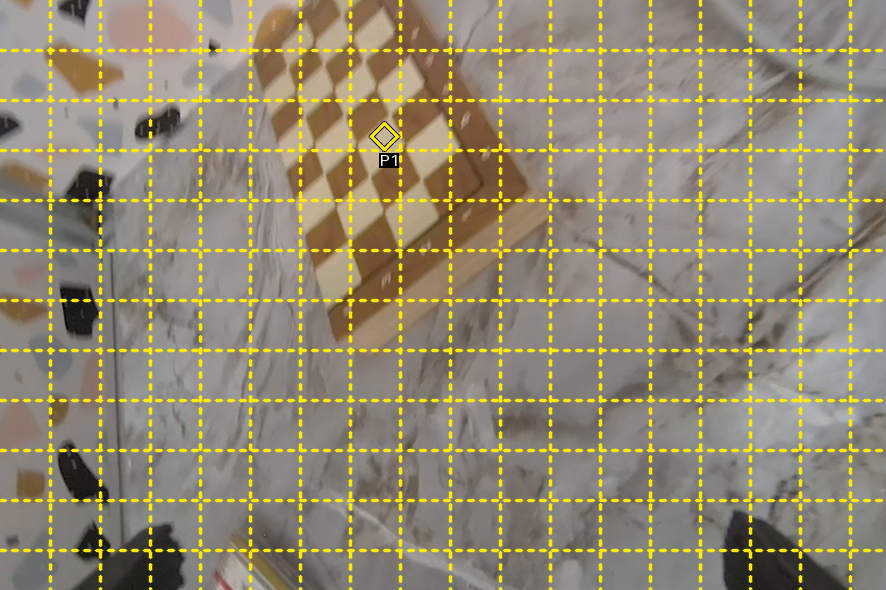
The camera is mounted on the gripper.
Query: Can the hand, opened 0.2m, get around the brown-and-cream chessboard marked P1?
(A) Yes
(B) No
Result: A
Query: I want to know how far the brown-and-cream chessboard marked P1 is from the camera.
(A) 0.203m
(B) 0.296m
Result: B
